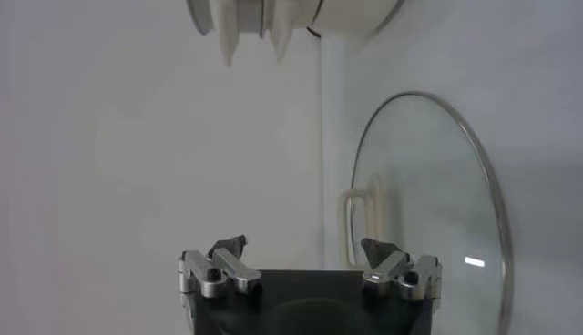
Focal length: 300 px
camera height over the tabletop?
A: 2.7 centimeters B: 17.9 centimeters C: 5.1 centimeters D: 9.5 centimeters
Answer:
B
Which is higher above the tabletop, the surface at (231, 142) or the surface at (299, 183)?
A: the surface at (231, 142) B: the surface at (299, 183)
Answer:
A
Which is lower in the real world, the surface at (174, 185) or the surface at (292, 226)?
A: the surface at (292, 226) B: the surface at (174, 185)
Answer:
A
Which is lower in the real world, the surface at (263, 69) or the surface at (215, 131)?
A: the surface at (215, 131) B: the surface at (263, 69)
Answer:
B
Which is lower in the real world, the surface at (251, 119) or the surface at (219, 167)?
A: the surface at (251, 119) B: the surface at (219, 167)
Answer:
A
